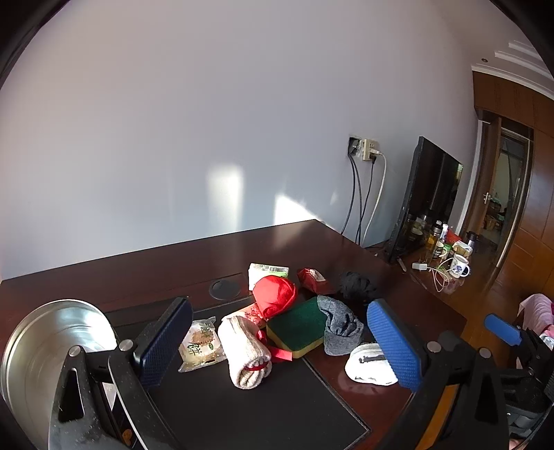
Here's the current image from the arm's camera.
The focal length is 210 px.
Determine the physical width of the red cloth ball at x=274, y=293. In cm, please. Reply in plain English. About 6.3 cm.
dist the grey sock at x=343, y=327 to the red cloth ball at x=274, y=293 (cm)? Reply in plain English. 11.1 cm
